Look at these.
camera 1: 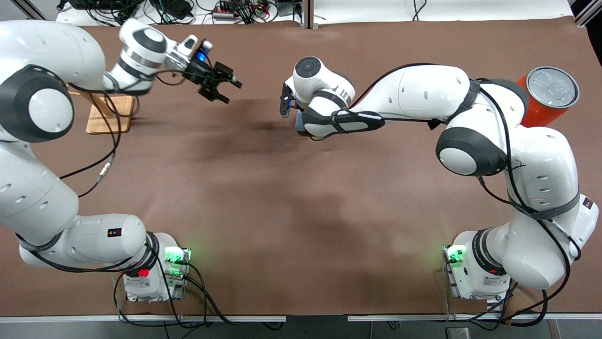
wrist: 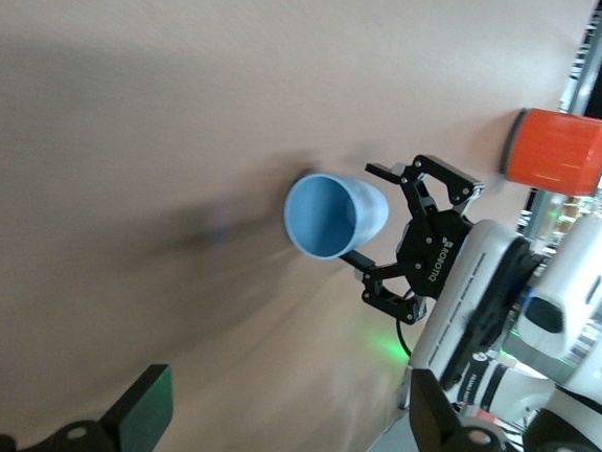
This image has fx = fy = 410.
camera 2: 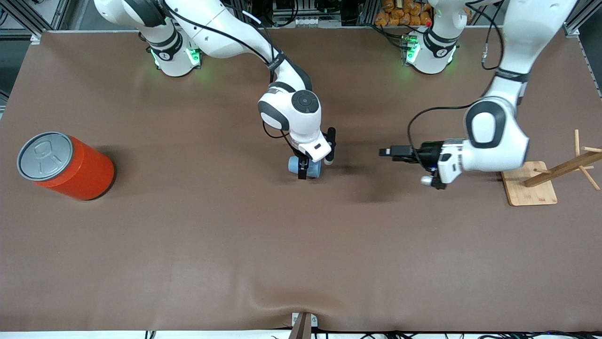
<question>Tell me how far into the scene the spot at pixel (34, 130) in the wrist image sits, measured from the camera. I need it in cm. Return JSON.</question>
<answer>{"result_cm": 21.5}</answer>
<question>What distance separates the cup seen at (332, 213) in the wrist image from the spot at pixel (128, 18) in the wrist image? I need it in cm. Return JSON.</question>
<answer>{"result_cm": 25.5}</answer>
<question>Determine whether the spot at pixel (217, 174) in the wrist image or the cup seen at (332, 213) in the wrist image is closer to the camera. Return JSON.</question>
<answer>{"result": "spot at pixel (217, 174) in the wrist image"}</answer>
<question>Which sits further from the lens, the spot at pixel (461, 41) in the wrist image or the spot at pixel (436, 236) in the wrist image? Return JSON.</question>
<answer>{"result": "spot at pixel (461, 41) in the wrist image"}</answer>
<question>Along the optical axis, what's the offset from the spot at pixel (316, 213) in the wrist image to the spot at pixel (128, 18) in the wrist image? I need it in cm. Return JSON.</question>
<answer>{"result_cm": -17.9}</answer>
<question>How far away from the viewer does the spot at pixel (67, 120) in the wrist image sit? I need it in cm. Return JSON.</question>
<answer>{"result_cm": 22.5}</answer>
